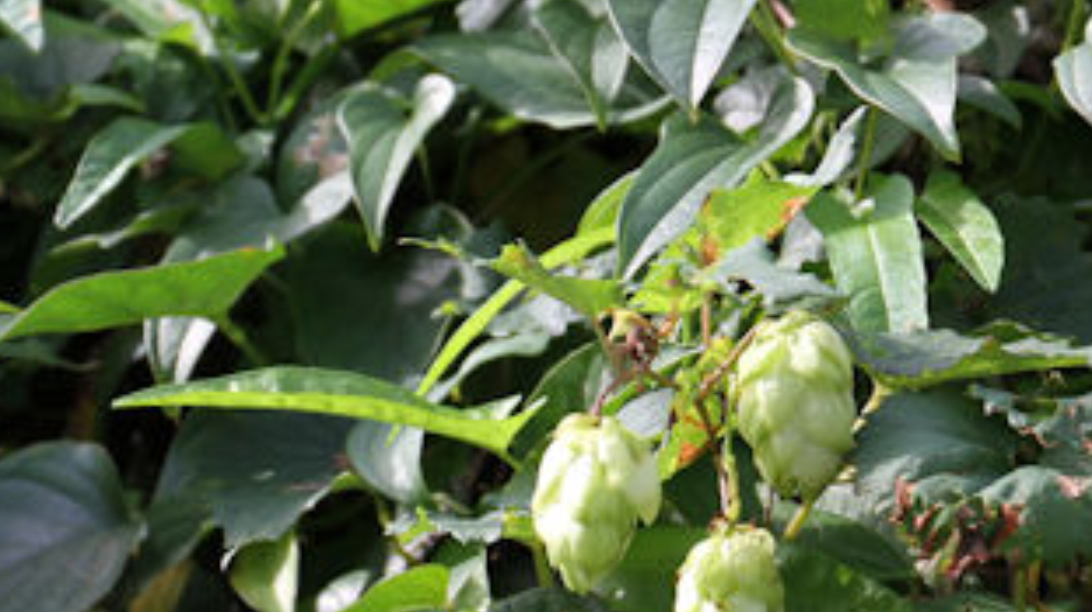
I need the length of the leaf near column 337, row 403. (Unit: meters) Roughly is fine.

0.07 m

